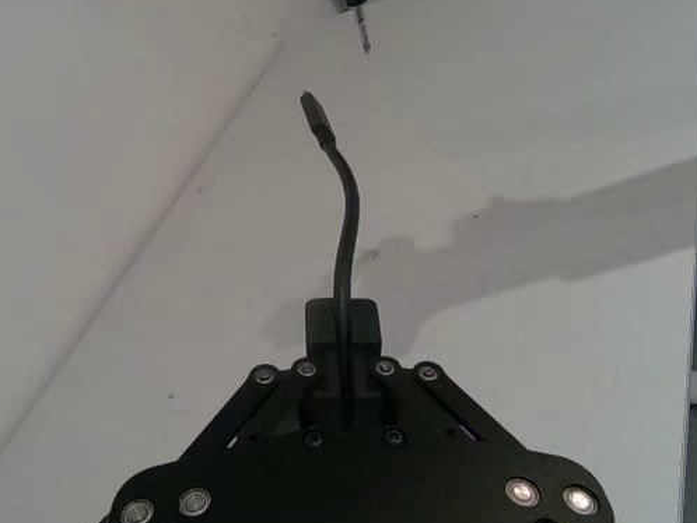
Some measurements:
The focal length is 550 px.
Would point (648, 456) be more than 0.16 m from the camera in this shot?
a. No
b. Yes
b.
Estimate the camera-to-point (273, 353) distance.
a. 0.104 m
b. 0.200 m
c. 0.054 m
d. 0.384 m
d.
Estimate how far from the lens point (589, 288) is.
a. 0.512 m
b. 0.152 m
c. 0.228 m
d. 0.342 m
d.
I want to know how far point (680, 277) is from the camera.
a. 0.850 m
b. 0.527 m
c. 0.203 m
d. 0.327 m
d.
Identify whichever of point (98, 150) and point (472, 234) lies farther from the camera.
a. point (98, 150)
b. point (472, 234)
a.
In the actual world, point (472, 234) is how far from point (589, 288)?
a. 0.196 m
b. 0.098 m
b.
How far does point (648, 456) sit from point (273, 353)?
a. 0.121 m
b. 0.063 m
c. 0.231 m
c.
